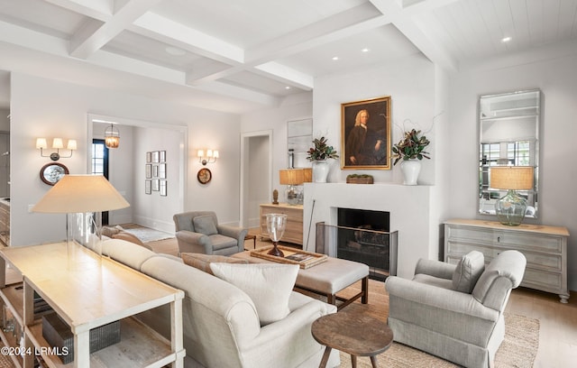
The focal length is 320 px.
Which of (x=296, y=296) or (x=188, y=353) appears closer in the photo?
(x=188, y=353)

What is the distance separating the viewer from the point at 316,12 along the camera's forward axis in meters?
3.13

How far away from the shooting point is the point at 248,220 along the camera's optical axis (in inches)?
305

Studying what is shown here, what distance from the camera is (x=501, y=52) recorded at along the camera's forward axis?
4090 millimetres

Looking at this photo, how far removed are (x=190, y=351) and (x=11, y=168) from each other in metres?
4.38

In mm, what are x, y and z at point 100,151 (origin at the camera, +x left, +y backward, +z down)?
(4748, -8141, -831)

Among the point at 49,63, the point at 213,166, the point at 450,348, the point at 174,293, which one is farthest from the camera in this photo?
the point at 213,166

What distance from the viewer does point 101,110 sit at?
5312 millimetres

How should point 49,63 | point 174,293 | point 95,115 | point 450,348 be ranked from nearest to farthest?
1. point 174,293
2. point 450,348
3. point 49,63
4. point 95,115

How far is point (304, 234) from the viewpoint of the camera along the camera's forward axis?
16.9 feet

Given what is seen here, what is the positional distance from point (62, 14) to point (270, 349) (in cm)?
366

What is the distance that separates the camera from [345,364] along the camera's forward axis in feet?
7.64

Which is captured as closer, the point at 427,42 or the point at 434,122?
the point at 427,42

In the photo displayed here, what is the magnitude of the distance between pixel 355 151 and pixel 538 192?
90.7 inches

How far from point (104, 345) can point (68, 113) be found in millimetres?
4490

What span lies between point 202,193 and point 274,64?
3.39m

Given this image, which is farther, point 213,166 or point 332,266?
point 213,166

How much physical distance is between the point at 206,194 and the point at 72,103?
292 cm

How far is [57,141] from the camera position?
4.68 meters

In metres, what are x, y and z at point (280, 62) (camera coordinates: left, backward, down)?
(0.11, -4.59, -1.73)

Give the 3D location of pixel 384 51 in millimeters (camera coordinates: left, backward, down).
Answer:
(-1220, -4094, -1678)

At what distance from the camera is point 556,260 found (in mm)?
3475

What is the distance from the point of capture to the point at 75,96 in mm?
5023
